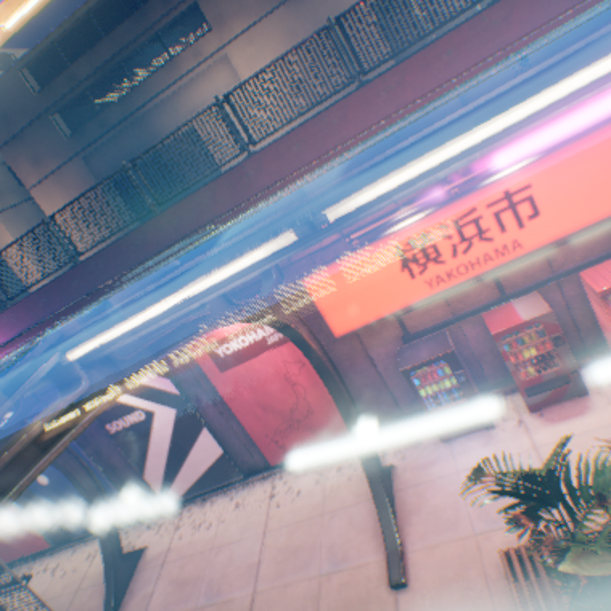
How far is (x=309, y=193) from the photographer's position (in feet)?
11.5

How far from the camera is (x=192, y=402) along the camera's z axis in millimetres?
12815

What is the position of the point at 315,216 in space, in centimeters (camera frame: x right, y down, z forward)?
(5, -56, 331)

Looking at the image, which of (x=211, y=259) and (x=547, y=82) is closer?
(x=547, y=82)

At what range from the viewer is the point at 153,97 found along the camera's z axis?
29331 millimetres

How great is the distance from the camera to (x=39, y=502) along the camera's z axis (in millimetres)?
14844

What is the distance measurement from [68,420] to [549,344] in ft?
30.4

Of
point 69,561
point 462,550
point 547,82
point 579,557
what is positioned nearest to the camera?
point 547,82

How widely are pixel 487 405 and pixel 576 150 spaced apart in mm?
5417

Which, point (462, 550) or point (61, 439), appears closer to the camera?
point (61, 439)

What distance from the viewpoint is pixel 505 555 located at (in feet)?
26.1

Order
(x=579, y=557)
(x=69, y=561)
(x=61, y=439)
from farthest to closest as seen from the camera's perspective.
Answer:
1. (x=69, y=561)
2. (x=579, y=557)
3. (x=61, y=439)

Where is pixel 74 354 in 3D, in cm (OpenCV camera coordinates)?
(-182, 39, 386)

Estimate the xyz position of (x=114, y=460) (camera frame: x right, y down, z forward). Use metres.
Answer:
(-5.37, 4.36, 13.85)

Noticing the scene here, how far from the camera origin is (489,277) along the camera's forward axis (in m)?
10.9

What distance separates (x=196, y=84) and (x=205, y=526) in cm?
2480

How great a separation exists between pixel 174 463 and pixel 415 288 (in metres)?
7.88

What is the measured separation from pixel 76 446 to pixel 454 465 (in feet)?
32.0

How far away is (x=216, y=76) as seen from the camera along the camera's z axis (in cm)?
2896

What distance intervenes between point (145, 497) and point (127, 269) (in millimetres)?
7056

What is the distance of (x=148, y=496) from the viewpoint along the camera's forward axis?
14316 mm

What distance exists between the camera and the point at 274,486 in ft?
42.6

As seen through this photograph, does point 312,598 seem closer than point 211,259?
No
